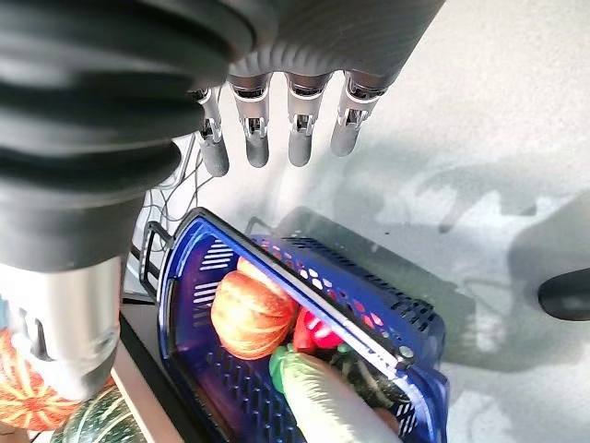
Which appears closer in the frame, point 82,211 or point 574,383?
point 82,211

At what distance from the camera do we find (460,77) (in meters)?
0.599

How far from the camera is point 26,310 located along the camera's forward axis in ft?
0.206

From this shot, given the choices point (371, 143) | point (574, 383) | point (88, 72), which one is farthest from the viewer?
point (371, 143)

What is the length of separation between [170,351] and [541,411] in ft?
2.284

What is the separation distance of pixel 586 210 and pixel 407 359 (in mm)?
462

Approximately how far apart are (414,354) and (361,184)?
503mm

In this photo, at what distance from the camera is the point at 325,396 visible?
0.383 m

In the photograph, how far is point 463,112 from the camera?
23.47 inches

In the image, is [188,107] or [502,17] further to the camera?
[502,17]

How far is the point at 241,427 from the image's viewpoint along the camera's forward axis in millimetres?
482

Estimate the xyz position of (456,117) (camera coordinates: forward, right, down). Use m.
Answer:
(0.603, 0.363, -0.243)

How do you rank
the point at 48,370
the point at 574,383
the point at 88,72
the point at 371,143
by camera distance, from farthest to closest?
the point at 371,143
the point at 574,383
the point at 48,370
the point at 88,72

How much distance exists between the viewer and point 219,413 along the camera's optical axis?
1.617 ft

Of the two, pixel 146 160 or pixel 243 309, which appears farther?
pixel 243 309

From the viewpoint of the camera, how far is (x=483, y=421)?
0.581 m

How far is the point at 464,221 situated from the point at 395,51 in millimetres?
614

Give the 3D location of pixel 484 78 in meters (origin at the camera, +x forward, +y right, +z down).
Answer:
(0.574, 0.401, -0.308)

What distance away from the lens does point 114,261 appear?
0.069 meters

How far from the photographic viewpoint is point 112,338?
81mm

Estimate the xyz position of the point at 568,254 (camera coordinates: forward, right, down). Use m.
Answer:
(0.498, 0.495, 0.032)

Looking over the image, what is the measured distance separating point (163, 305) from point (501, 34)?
2.695ft

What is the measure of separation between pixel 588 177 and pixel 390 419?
1.688 feet
